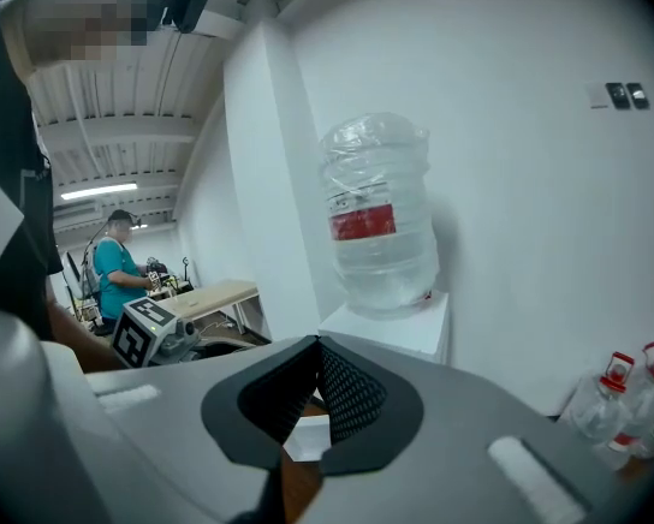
Comparing point (x=261, y=295) and point (x=226, y=201), the smaller distance from the camera belongs to point (x=261, y=295).
Point (x=261, y=295) and point (x=221, y=279) are 1.39 metres apart.
The range from the camera to point (x=380, y=242) is 0.37 metres.
